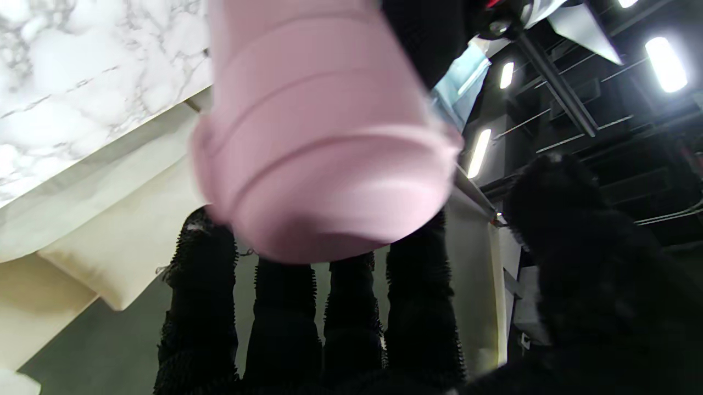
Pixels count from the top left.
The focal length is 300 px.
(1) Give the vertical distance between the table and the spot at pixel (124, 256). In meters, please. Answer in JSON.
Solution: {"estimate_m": 0.102}
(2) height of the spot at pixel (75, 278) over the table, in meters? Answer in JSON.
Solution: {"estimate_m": 0.080}
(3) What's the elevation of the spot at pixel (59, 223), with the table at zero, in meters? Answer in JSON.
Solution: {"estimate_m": 0.000}
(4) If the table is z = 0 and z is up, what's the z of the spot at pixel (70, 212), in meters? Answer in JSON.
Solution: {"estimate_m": 0.000}
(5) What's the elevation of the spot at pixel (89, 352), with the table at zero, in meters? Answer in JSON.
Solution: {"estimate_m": 0.172}
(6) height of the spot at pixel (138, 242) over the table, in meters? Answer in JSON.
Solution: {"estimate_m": 0.099}
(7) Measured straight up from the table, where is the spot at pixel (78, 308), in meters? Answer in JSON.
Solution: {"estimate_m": 0.116}
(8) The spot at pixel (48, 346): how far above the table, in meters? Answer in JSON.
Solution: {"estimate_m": 0.128}
